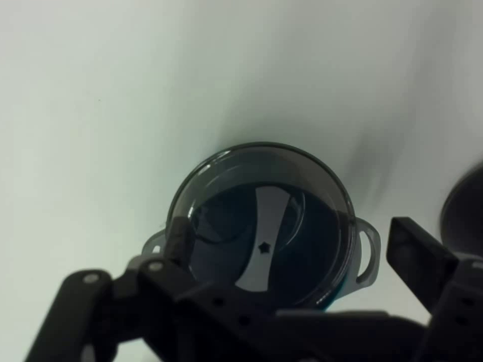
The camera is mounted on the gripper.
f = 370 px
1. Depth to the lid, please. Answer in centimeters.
20.5
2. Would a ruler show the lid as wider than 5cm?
yes
